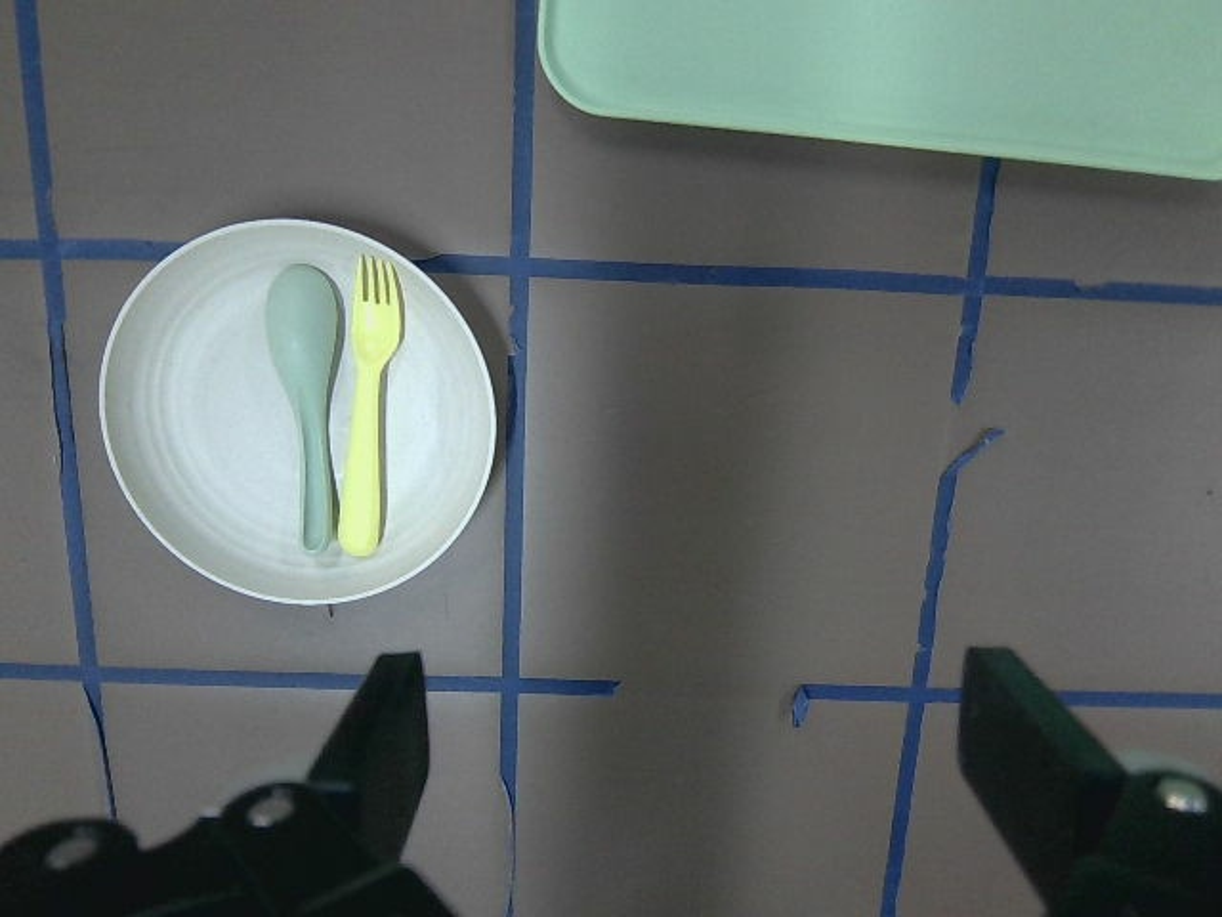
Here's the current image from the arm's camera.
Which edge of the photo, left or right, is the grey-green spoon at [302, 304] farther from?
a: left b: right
b

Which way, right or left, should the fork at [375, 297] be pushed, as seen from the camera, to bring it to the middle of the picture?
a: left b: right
b

